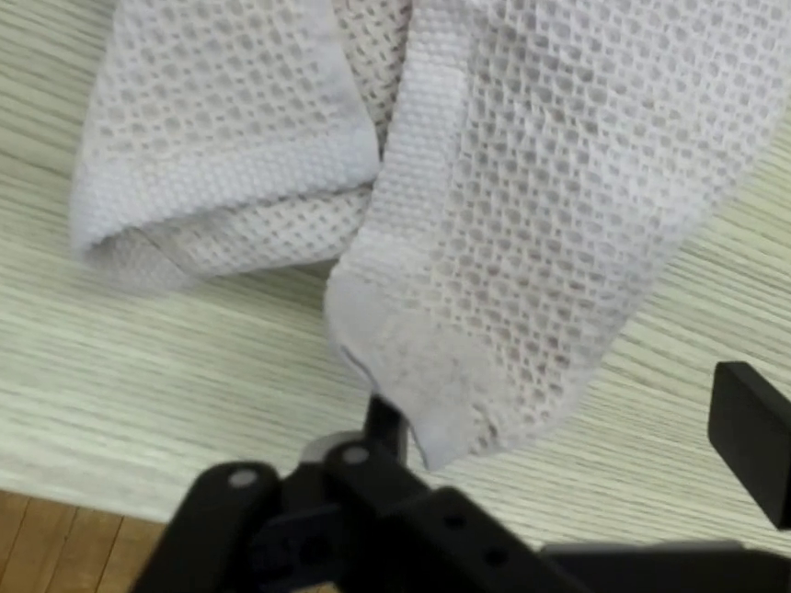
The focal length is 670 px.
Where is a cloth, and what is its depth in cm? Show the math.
Position in the image: (588, 111)
Opposite edges: (73, 234), (690, 234)
Size in the image = 690 − 73 = 617 px
Actual size ≈ 16.0 cm
Depth = focal length × actual size ÷ size in the image = 670 × 16.0 ÷ 617 = 17.4 cm
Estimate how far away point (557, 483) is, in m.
0.259
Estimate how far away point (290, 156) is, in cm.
17.8
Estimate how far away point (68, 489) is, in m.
0.214
